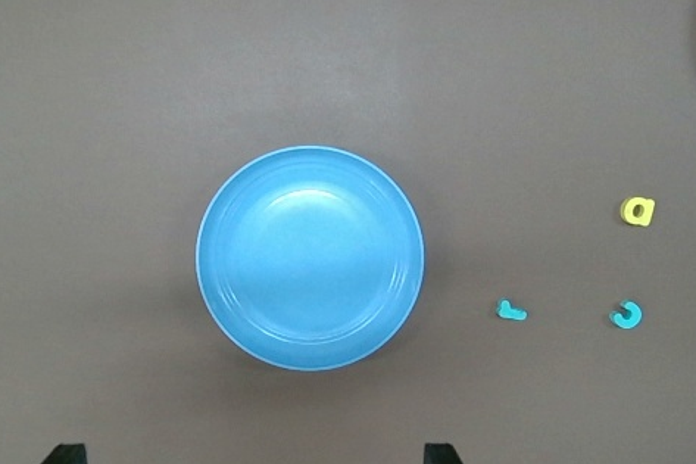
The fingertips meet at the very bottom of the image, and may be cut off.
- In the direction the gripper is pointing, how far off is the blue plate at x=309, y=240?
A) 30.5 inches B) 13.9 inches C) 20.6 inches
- B) 13.9 inches
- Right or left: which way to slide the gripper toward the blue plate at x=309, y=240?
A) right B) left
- A) right
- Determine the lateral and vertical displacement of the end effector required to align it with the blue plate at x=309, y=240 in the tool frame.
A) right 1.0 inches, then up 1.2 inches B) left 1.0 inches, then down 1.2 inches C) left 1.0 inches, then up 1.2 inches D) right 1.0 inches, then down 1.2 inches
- A) right 1.0 inches, then up 1.2 inches
